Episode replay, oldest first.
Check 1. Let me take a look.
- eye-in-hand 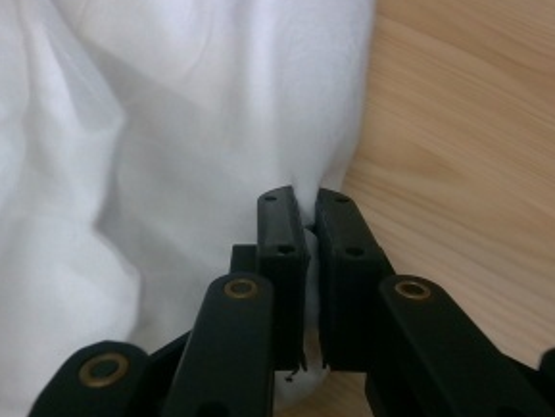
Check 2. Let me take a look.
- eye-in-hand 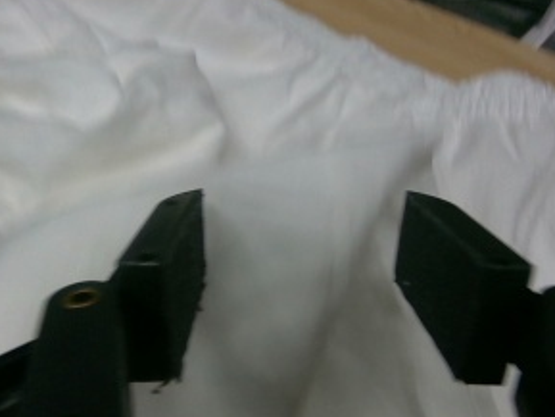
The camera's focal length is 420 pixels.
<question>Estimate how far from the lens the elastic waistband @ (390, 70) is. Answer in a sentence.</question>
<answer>It's about 33.7 cm away.</answer>
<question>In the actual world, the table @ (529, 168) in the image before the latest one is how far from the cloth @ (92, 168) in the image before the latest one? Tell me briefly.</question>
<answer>14.0 cm or so.</answer>
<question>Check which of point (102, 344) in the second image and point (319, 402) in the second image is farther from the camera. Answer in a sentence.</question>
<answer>I'd go with point (319, 402) in the second image.</answer>
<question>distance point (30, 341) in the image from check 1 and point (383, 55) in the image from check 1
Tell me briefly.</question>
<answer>About 14.2 cm, straight-line.</answer>
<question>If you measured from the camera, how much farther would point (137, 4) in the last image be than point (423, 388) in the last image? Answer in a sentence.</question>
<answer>Depth difference is 19.1 cm.</answer>
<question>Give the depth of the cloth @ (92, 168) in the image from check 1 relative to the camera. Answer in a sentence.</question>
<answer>It's 12.4 cm away.</answer>
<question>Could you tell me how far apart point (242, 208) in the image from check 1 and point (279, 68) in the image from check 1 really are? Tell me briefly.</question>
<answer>approx 5.6 cm</answer>
